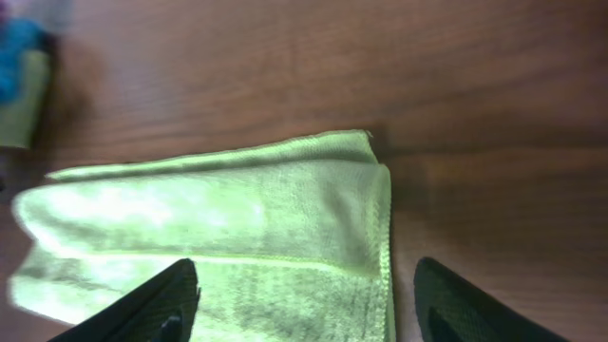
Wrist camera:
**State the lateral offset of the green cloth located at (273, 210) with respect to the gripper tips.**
Left by 1.6 cm

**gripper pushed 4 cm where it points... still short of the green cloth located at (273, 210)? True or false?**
True

